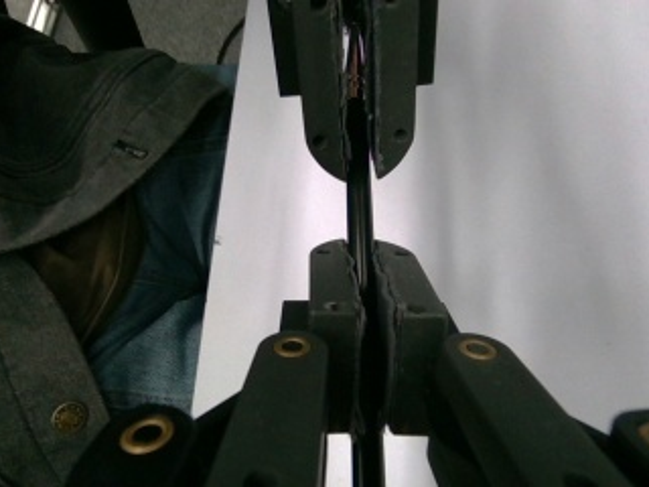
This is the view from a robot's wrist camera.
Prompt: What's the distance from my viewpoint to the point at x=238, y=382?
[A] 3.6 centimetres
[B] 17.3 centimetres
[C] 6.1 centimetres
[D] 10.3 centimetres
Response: [B] 17.3 centimetres

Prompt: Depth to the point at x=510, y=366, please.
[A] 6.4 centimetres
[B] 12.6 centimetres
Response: [A] 6.4 centimetres

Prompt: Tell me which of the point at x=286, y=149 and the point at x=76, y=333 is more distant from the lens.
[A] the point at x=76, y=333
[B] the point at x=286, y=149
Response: [A] the point at x=76, y=333

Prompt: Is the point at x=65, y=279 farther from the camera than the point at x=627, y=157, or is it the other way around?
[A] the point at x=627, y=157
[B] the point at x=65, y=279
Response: [B] the point at x=65, y=279

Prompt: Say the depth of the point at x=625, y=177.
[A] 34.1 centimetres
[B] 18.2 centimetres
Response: [B] 18.2 centimetres

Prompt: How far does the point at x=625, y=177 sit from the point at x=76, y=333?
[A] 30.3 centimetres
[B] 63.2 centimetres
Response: [A] 30.3 centimetres

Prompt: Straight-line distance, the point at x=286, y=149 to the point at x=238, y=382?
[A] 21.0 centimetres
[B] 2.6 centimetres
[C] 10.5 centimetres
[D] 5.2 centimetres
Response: [C] 10.5 centimetres

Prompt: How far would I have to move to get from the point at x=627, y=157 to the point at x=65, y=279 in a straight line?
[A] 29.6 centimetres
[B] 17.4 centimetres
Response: [A] 29.6 centimetres

